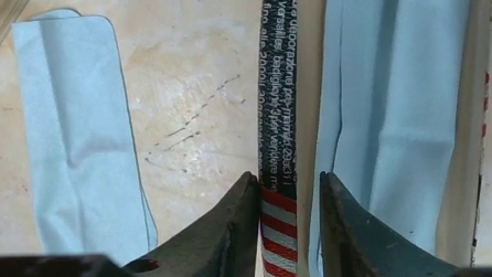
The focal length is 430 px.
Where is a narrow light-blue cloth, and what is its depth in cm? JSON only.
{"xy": [91, 206], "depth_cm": 23.3}
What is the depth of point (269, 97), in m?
0.125
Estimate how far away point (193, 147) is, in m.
0.216
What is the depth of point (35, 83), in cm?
21.5
